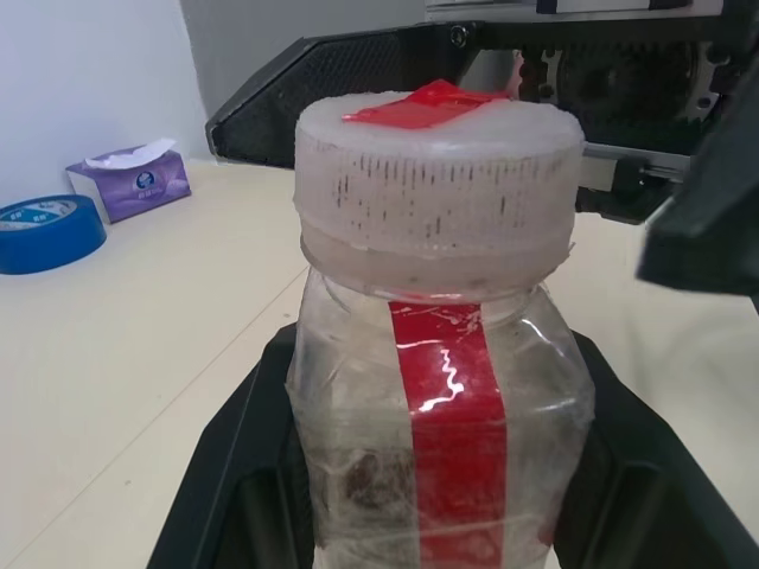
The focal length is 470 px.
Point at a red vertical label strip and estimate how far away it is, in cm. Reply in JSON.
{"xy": [457, 411], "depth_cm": 5.6}
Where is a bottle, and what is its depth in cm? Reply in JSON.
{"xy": [425, 497], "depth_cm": 6.0}
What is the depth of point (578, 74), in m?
0.11
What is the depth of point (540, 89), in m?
0.12
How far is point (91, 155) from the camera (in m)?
0.65
